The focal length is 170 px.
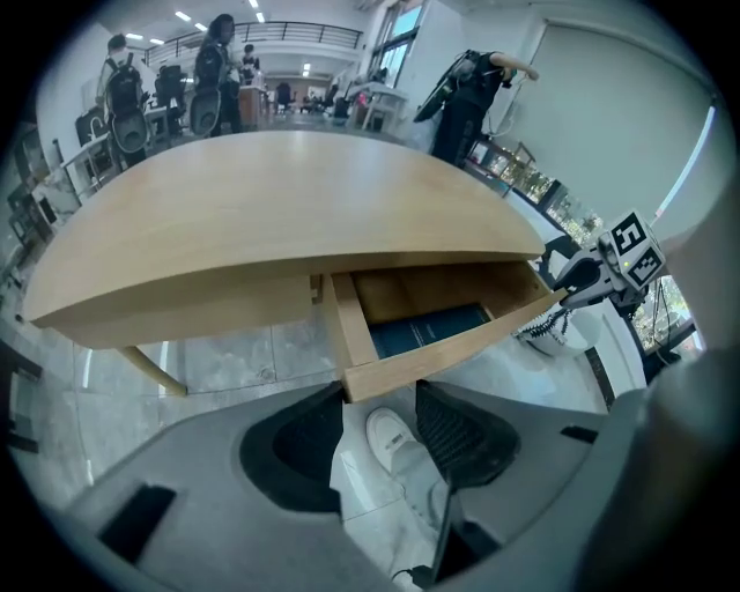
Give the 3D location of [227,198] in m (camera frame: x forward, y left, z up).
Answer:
(0.102, 0.115, 0.076)

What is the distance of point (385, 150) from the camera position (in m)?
0.310

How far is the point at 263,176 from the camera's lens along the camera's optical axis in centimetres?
13.1

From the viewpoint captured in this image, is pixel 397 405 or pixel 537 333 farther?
pixel 537 333

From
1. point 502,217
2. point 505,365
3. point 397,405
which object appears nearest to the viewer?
point 502,217

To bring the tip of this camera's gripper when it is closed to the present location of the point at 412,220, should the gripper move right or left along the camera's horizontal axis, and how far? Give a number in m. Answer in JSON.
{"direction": "right", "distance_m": 0.022}

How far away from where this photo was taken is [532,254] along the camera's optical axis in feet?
0.627

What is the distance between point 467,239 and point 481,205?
0.527 feet

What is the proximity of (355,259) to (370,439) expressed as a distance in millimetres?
444

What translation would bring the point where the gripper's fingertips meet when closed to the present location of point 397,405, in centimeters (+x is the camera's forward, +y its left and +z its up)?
(33.5, -5.2, -25.5)

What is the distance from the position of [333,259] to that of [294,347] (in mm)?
470

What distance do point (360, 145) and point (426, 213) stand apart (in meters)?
0.287

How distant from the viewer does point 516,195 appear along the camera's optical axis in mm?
1279

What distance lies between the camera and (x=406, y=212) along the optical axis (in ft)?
0.466

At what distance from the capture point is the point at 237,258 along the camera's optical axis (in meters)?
0.074

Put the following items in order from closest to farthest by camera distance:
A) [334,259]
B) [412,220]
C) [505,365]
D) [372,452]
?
[334,259]
[412,220]
[372,452]
[505,365]

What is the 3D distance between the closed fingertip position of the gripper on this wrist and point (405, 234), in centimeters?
9.9

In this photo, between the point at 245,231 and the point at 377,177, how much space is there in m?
0.160

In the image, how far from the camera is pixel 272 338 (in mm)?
473

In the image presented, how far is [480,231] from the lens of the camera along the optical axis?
0.542ft

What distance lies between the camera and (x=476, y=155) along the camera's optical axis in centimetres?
146.8

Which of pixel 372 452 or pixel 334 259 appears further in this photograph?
pixel 372 452

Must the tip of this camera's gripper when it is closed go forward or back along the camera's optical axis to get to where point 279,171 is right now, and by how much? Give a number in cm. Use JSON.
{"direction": "forward", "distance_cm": 3.3}

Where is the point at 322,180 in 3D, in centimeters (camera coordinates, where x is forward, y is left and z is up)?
(14.5, 5.1, 10.9)

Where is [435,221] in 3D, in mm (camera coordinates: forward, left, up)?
(147, -54, 67)

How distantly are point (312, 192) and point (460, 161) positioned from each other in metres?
1.605

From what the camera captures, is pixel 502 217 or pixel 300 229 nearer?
pixel 300 229
